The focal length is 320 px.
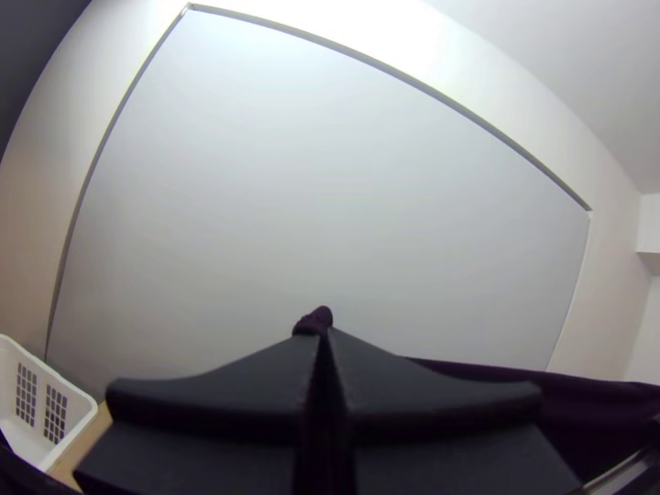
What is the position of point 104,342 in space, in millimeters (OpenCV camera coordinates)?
(-726, 304, 800)

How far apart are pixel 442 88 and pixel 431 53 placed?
155 millimetres

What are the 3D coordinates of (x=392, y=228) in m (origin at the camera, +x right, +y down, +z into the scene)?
(0.187, -0.056, 0.928)

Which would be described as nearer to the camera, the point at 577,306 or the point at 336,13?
the point at 336,13

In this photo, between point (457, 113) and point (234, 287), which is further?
point (457, 113)

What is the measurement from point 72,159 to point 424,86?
1.256 meters

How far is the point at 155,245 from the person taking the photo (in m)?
0.838

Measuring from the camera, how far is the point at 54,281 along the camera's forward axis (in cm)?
78.1

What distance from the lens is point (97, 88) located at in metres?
0.813

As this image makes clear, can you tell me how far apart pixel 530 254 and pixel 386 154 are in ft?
2.121

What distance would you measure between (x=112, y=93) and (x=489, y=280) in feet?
4.827

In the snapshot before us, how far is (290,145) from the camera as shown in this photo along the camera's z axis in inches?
35.26

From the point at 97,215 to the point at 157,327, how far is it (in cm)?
41.3

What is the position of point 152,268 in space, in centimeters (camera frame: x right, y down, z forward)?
(-52.6, 6.0, 83.5)

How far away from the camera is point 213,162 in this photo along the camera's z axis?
866mm

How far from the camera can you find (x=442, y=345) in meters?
0.947

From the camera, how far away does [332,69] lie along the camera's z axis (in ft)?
3.018

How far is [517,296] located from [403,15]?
114.0cm

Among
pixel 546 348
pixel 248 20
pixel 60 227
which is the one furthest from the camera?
pixel 546 348

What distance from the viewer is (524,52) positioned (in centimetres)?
101.8

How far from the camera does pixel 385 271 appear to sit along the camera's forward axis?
3.027 feet

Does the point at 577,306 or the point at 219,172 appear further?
the point at 577,306

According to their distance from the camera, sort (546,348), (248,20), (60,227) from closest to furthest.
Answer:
1. (60,227)
2. (248,20)
3. (546,348)
